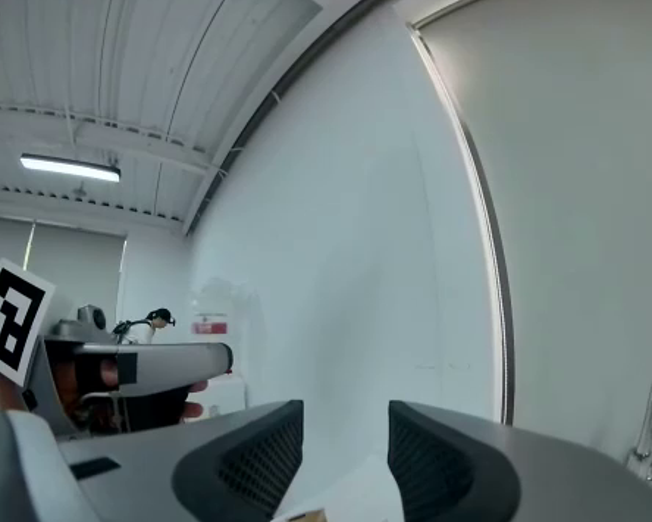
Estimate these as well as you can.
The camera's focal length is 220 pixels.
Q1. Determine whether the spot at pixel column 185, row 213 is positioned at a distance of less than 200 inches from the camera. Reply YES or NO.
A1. YES

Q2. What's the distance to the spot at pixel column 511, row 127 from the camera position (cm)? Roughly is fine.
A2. 48 centimeters

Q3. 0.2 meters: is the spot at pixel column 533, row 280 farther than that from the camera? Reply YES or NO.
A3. YES

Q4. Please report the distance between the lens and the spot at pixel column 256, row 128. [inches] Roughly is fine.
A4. 70 inches

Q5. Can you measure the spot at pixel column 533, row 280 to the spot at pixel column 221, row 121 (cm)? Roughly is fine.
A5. 241 centimeters

